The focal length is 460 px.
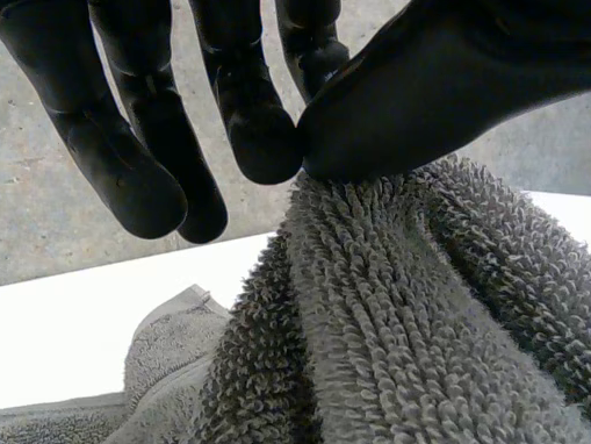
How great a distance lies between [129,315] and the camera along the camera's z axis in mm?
414

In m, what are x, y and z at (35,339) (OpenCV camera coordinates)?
(-0.219, 0.099, 0.374)

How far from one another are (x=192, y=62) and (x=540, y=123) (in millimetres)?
743

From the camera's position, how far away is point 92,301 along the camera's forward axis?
17.92 inches

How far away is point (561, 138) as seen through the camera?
1.008 metres

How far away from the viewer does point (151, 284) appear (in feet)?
1.632

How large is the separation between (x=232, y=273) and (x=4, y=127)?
31.3 centimetres

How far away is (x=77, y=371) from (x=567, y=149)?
1.070 metres

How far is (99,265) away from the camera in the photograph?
586 mm

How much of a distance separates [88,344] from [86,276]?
208 mm

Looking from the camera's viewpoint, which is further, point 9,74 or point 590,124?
point 590,124

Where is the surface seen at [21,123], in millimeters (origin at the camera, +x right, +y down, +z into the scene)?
(-319, -114, 527)

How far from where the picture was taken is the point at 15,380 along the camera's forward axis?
1.018 feet

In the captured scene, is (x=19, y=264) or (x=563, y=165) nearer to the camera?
(x=19, y=264)

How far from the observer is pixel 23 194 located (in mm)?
537

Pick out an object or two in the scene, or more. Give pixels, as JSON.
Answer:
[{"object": "towel", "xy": [404, 356]}]

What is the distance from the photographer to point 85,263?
1.897ft

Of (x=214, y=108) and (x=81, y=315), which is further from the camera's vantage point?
(x=214, y=108)
